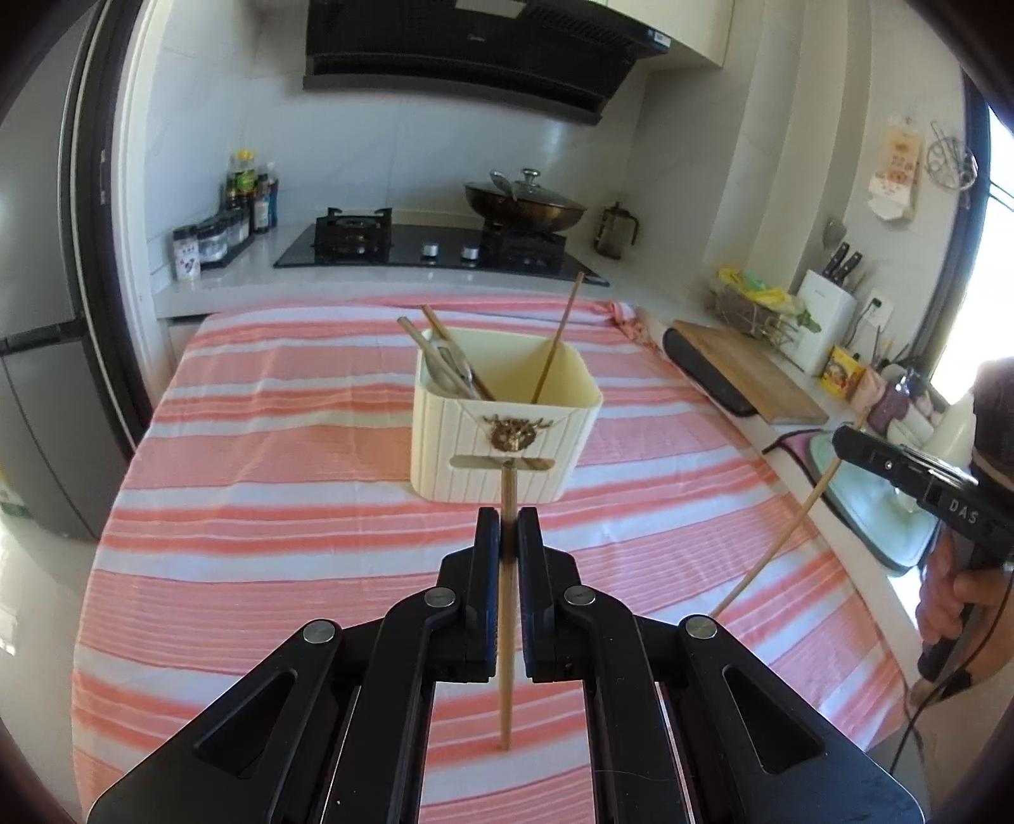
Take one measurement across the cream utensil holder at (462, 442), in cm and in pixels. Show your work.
Actual size ≈ 15.1 cm
Opposite edges: (413, 413), (593, 422)
Apparent size = √((593 - 413)² + (422 - 413)²) = 180 px
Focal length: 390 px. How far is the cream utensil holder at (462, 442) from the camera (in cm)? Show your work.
Distance = focal length × actual size / apparent size = 390 × 15.1 / 180 = 32.7 cm
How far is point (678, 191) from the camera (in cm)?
90.8
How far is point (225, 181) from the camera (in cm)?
70.5
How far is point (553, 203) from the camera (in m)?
0.799
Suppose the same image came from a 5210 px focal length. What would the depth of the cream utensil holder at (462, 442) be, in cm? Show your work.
Distance = focal length × actual size / apparent size = 5210 × 15.1 / 180 = 437.1 cm
